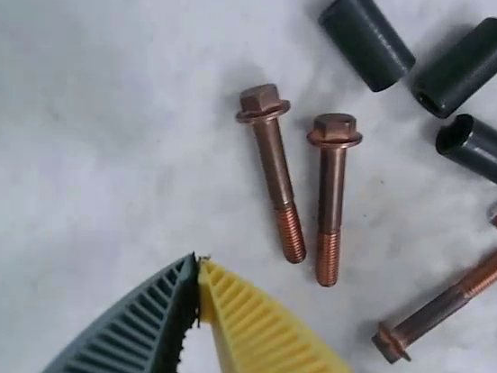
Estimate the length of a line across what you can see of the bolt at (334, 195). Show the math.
Physical size ≈ 7.5 cm
Edge pixels: (334, 113), (334, 283)
Size in pixels = 283 - 113 = 170 px
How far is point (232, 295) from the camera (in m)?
0.11
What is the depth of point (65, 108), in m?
0.16
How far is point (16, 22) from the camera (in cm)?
14.9
